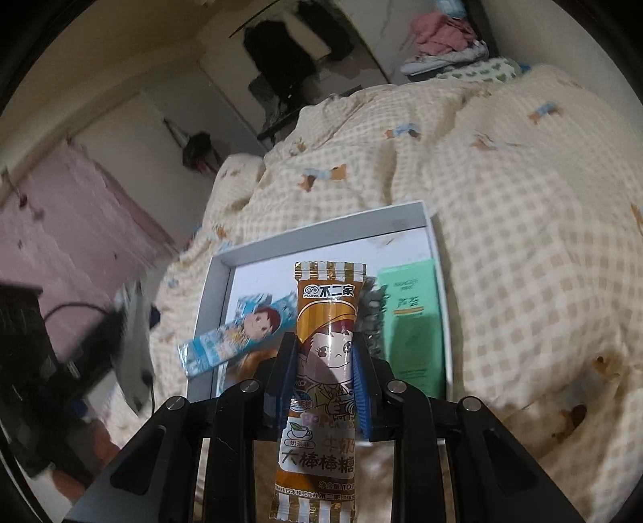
Query: Depth to the shallow white cardboard tray near (322, 233), please. Measure in cm. Roughly is fine.
Result: 26
Query: the point at (297, 447) further than 5 centimetres from cam
Result: Yes
Query: Which one is closer to the lens, the checked cream quilt near (523, 225) or the flat green box near (414, 322), in this image?
Result: checked cream quilt
Query: what is distance of the point at (358, 276) to the camera
Measure in cm. Roughly is fine.
Result: 13
Query: The point at (121, 256) — depth, in cm? Roughly is fine.
Result: 117
